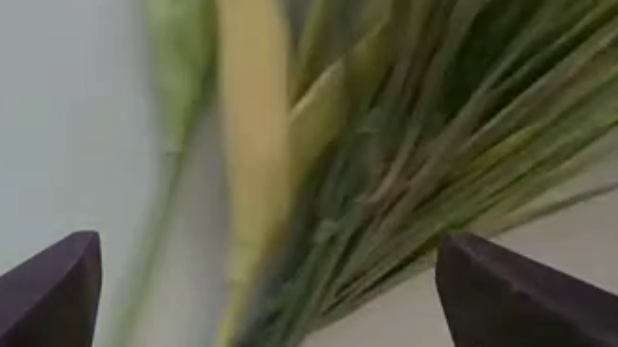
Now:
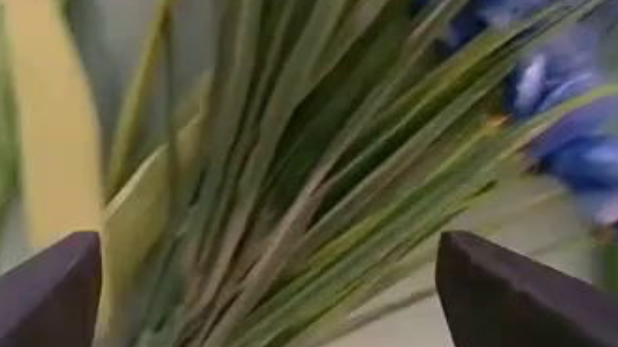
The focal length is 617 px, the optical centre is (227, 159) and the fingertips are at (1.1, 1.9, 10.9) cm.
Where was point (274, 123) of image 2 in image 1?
[454, 30]
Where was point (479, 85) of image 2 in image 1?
out of view
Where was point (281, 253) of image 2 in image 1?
[448, 156]
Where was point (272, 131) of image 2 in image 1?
[452, 37]
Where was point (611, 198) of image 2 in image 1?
out of view
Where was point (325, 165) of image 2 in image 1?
[493, 72]
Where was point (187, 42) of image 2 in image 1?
out of view
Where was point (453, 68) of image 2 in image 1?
out of view
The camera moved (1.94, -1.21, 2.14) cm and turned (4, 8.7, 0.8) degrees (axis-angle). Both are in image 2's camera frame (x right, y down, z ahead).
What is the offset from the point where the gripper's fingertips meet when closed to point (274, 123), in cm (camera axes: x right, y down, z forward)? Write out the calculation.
In image 1: (454, 30)
Lens distortion: small
Corrected for the turn = (454, 30) rotated by (-4, -8.7, -0.8) degrees = (349, 77)
Shift in x = 349 − 274 = 75 px
Pixels from centre = 349 − 227 = 122 px
Depth = (focal length × move right − pixels from centre × move ahead) / shift = (617 × 1.94 − 122 × 2.14) / 75 = (1196.98 − 261.08) / 75 = 935.9 / 75 = 12.5 cm
Right of the camera = (x − centre x) × depth / focal length = (274 − 227) × 12.5 / 617 = 1.0 cm
Down from the camera = (y − centre y) × depth / focal length = (123 − 159) × 12.5 / 617 = -0.7 cm
Offset = (right, down, depth) − fingertips = (1.0, -0.7, 12.5) − (1.1, 1.9, 10.9) = (-0.1, -2.6, 1.6) cm
Between the fingers? no
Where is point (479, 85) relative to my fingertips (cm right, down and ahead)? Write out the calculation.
In image 1: out of view, so can't triangulate
Depth by eye ≈ 13.0 cm
Right of the camera = (x − centre x) × depth / focal length = (479 − 227) × 13.0 / 617 = 5.3 cm
Down from the camera = (y − centre y) × depth / focal length = (85 − 159) × 13.0 / 617 = -1.6 cm
Offset = (right, down, depth) − fingertips = (5.3, -1.6, 13.0) − (1.1, 1.9, 10.9) = (4.2, -3.5, 2.1) cm
Between the fingers? no
